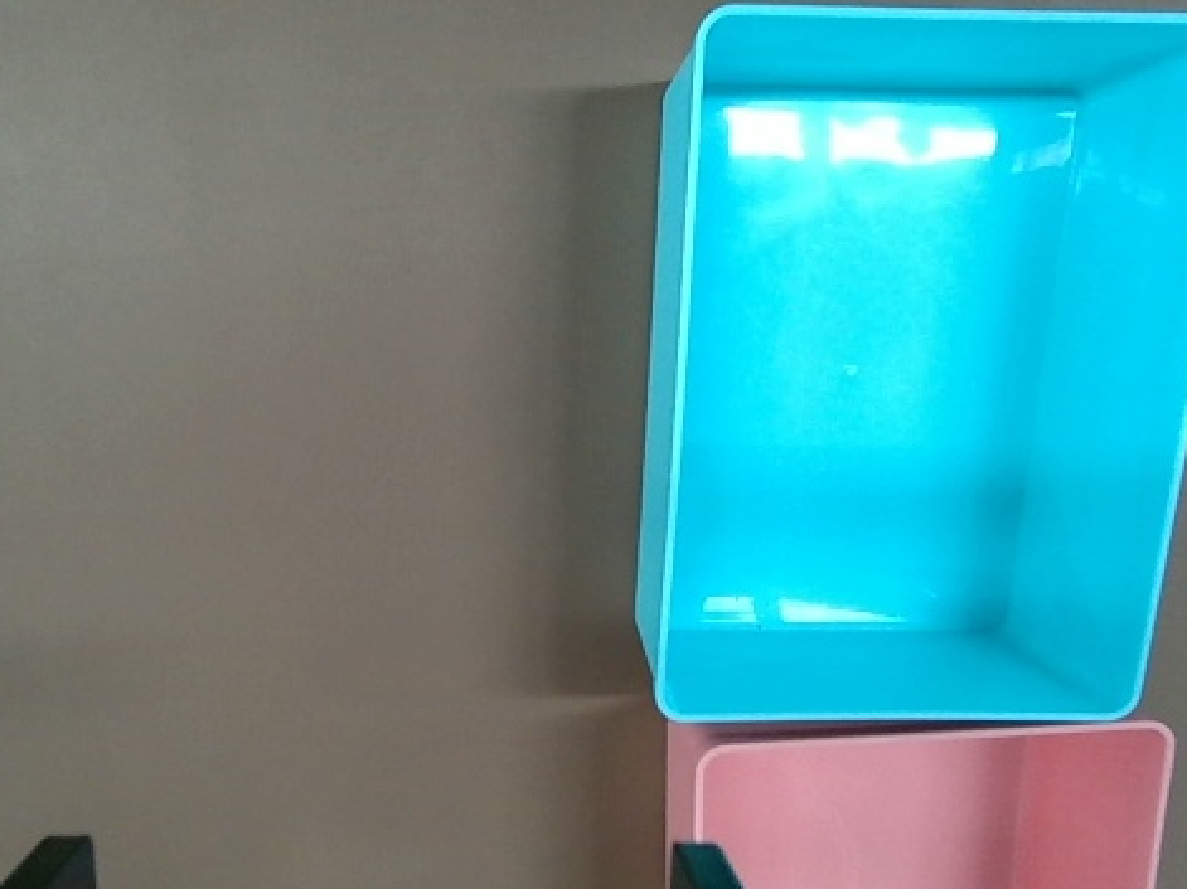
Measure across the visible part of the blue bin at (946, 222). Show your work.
Actual span ≈ 32.0 cm
Opposite edges: (923, 720), (963, 11)
Span in pixels = √((963 − 923)² + (720 − 11)²) = 710 px
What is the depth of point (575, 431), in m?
0.53
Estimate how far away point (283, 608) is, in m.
0.55
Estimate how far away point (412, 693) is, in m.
0.56
